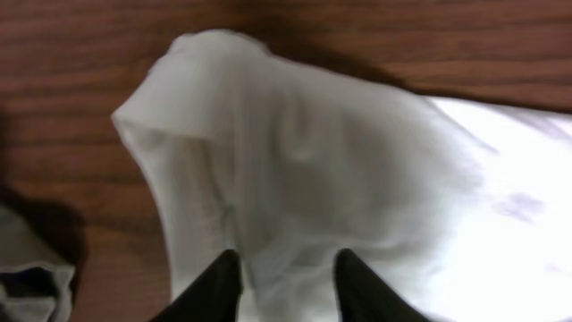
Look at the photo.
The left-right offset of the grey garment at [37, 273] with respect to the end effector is 88 millimetres to the left.
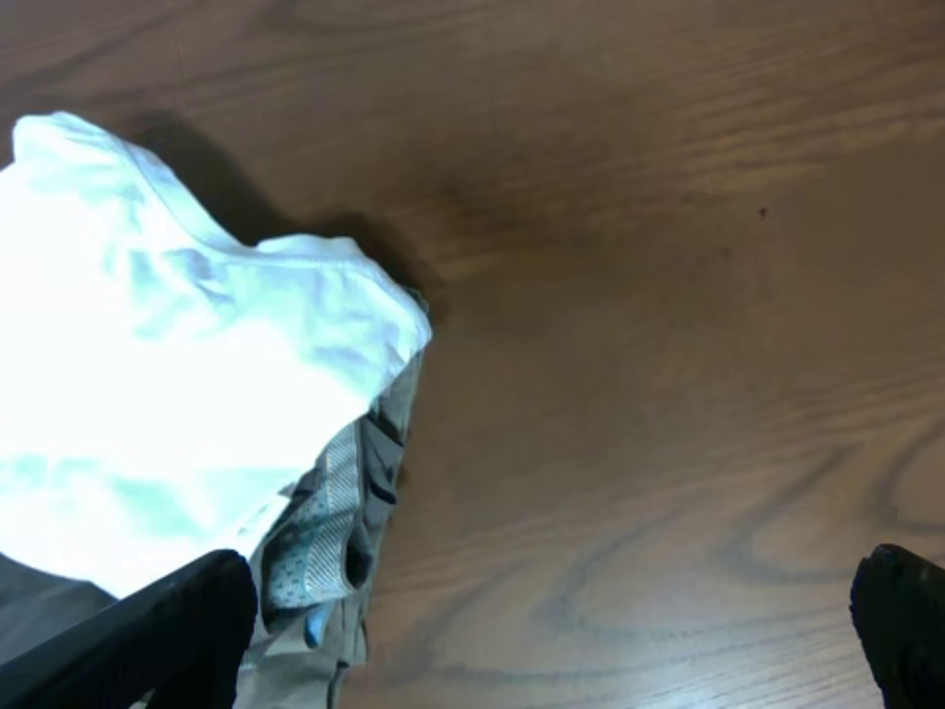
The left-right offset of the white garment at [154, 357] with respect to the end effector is 197 millimetres to the left.
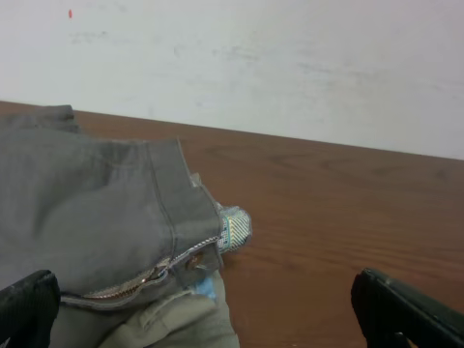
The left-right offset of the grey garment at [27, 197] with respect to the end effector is 154 millimetres to the left.
